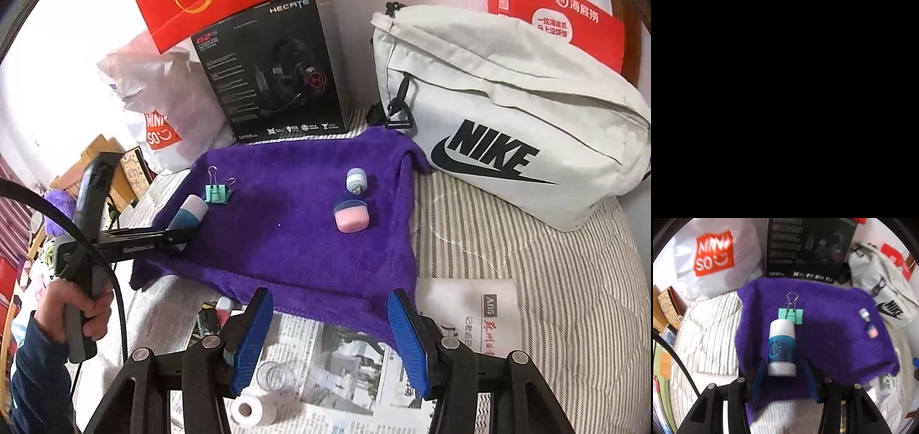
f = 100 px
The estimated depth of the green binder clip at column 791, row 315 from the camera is 17.5cm.
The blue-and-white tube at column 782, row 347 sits 12.0cm from the camera.
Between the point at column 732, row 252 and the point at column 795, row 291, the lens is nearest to the point at column 732, row 252.
